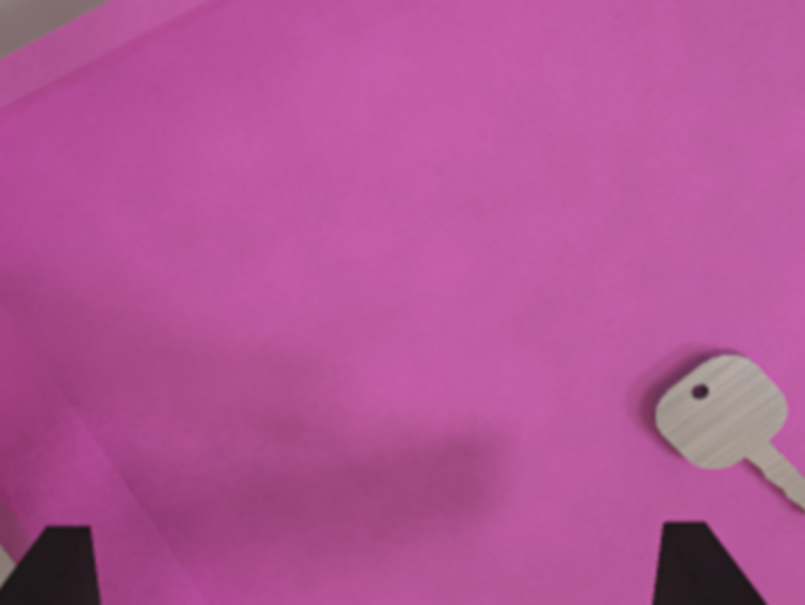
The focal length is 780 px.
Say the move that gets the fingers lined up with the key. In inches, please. right 3.1 in and up 0.4 in
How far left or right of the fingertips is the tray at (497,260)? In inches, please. right 1.0 in
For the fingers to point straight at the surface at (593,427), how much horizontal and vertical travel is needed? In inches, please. right 1.9 in and up 0.2 in
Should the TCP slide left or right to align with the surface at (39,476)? left
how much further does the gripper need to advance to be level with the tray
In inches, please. 1.5 in
